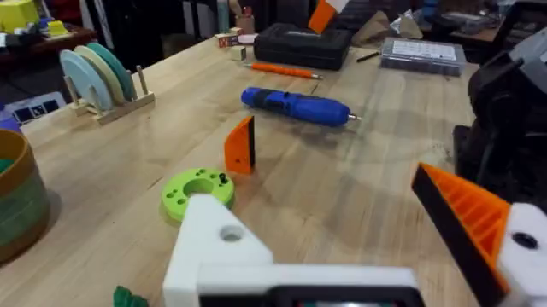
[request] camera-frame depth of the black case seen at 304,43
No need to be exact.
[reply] 30 inches
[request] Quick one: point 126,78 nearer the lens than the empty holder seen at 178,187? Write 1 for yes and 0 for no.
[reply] 0
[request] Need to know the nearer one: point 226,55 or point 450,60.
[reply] point 450,60
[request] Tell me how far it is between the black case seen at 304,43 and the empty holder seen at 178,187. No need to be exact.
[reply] 21 inches
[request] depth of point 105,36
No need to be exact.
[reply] 100 inches
